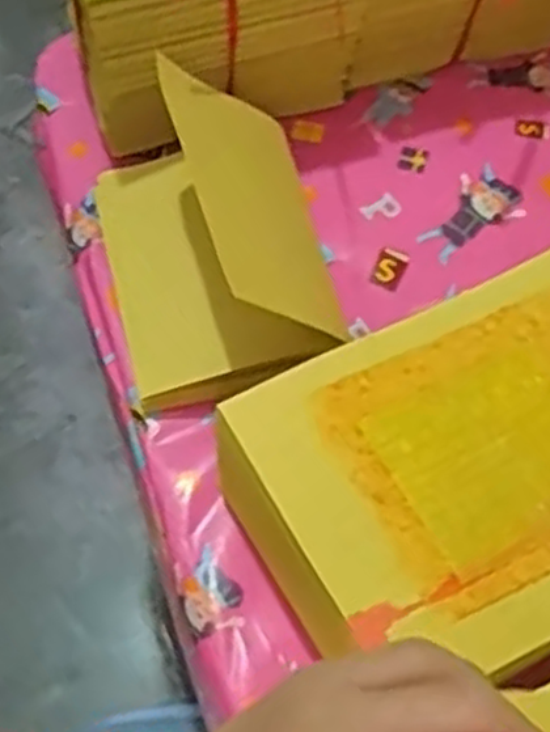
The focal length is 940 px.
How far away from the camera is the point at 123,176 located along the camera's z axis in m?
0.569

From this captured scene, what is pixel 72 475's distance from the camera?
4.204ft

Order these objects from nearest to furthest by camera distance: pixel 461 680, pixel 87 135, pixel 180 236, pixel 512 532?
1. pixel 461 680
2. pixel 512 532
3. pixel 180 236
4. pixel 87 135

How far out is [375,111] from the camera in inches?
24.86

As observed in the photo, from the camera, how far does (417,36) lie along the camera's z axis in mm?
607

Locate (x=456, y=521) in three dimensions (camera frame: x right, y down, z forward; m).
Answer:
(0.080, 0.069, 0.423)

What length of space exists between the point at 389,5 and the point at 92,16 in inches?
7.27

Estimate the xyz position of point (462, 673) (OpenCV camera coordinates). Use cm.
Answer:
(5.1, 8.4, 26.1)

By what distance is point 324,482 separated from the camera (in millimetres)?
422

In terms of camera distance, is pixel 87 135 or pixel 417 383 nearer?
pixel 417 383

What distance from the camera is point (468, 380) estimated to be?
46.0cm

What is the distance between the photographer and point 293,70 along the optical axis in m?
0.590

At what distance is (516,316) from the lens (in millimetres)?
479

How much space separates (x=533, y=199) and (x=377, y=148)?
104 mm

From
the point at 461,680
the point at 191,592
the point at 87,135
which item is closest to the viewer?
the point at 461,680

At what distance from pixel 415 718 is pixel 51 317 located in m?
1.228

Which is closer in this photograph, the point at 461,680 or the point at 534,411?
the point at 461,680

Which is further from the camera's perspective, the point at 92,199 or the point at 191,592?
the point at 92,199

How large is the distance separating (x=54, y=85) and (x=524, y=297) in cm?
34.7

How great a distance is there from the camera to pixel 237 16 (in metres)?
0.528

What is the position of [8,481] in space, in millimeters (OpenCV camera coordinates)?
(-368, 159, 1275)

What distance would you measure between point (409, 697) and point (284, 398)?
0.202m

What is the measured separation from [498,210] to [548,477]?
216mm
